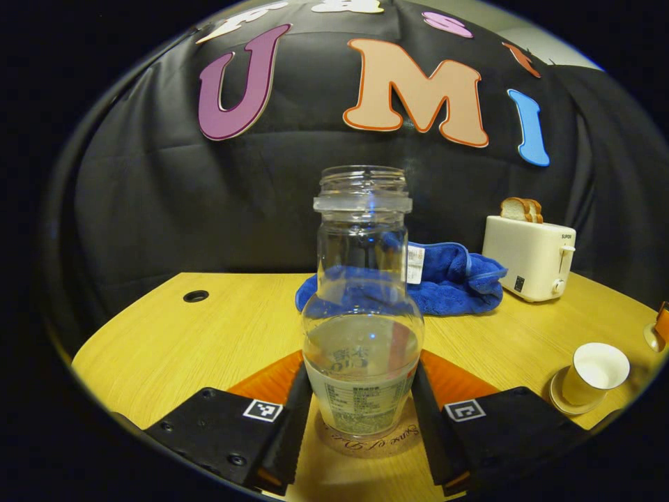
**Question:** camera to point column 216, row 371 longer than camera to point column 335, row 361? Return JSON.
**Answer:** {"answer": true}

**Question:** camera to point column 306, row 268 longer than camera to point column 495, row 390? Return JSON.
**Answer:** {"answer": true}

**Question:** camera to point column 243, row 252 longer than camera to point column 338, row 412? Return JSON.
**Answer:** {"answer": true}

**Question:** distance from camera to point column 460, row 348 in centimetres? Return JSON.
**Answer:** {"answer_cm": 19.9}

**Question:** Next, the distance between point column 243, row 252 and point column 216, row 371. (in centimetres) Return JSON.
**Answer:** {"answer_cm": 31.2}

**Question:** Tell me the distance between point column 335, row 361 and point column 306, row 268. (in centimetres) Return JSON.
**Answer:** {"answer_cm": 40.1}

